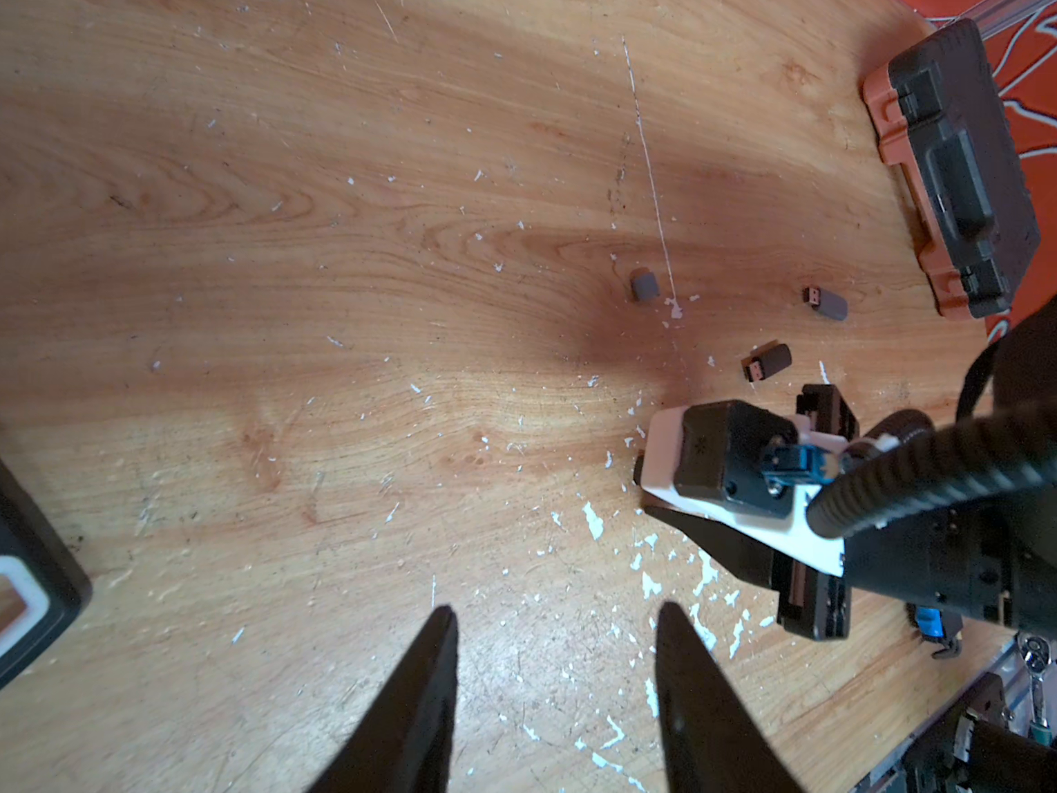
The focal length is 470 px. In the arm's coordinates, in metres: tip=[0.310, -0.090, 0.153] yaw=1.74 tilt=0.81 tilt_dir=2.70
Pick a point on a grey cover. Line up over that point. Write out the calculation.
Grey cover: pixel (644, 283)
Going straight down, the gripper lands at: (402, 531)
Error right in the image ≈ 0.141 m
Error up in the image ≈ 0.130 m
Image right, in the arm's axes = (cos(yaw), sin(yaw)) = (cos(1.74), sin(1.74)) = (-0.168, 0.986)
Image up, in the arm's axes = (-sin(yaw), cos(yaw)) = (-0.986, -0.168)
Move = error right · image right + error up · image up = 0.141 · (-0.168, 0.986) + 0.130 · (-0.986, -0.168) = (-0.152, 0.117) m
Target = tip + move = (0.310, -0.090) + (-0.152, 0.117) = (0.158, 0.027) m
Distance to move = √((-0.152)² + 0.117²) = 0.192 m
Lined up before the move (within 0.02 m)? 0.192 ≥ 0.02, so no
